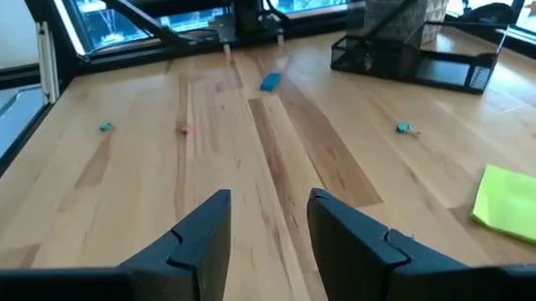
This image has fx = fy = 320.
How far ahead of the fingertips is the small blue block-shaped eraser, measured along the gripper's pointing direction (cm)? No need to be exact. 38 centimetres
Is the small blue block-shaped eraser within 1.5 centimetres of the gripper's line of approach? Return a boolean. False
